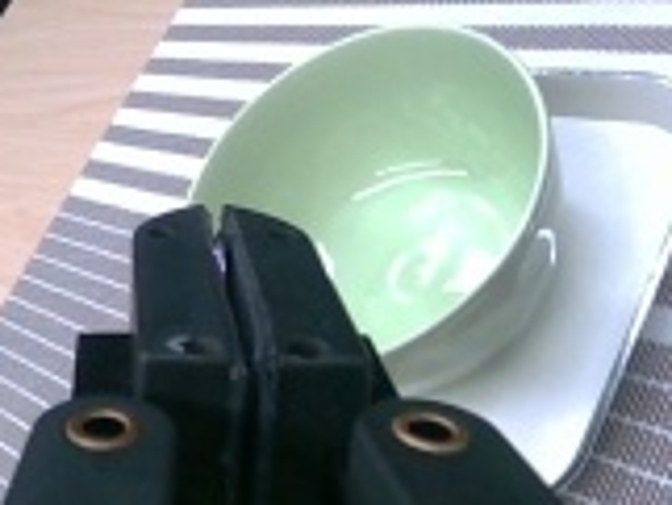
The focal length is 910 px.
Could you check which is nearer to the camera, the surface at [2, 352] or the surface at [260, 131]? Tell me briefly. That would be the surface at [260, 131].
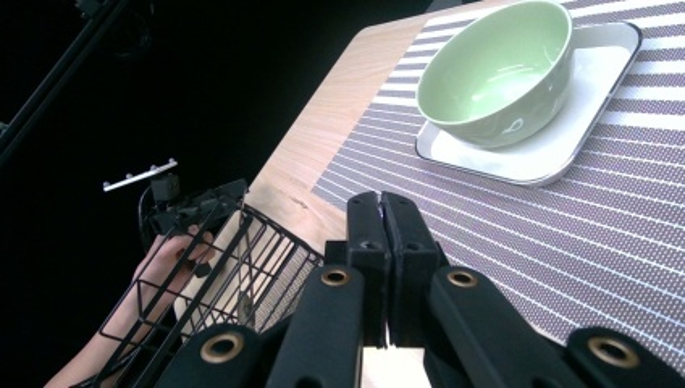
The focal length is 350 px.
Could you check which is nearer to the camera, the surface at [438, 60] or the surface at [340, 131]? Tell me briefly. That would be the surface at [438, 60].
